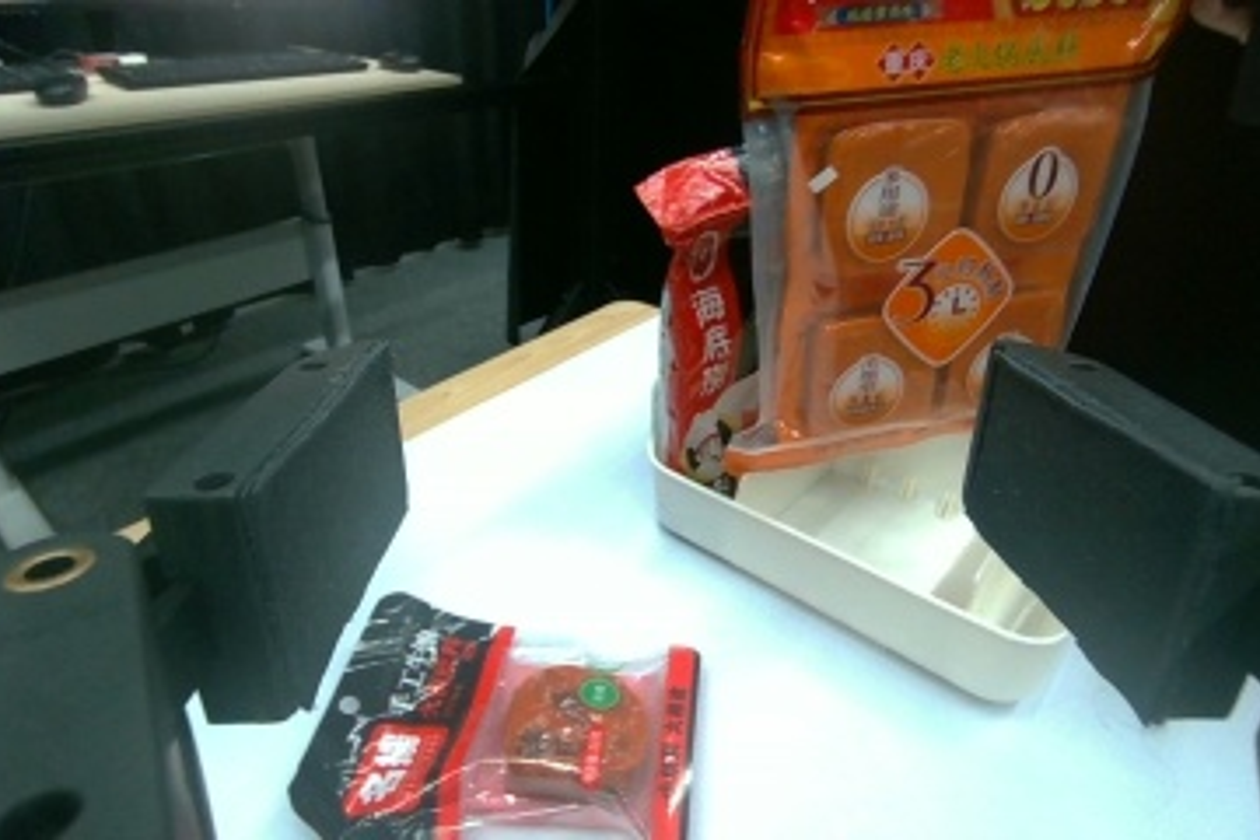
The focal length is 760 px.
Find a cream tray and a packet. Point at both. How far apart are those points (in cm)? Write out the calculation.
Cream tray: pixel (953, 617), depth ~ 32.3 cm
Packet: pixel (491, 733), depth ~ 30.6 cm
Offset across the image ~ 19.9 cm
Depth offset = 32.3 - 30.6 = 1.7 cm
Straight-line distance = sqrt(offset across the image**2 + depth offset**2) = sqrt(19.9**2 + 1.7**2) = 20.0 cm
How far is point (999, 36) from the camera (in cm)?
28.9
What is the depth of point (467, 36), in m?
2.368
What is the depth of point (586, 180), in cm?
155.0
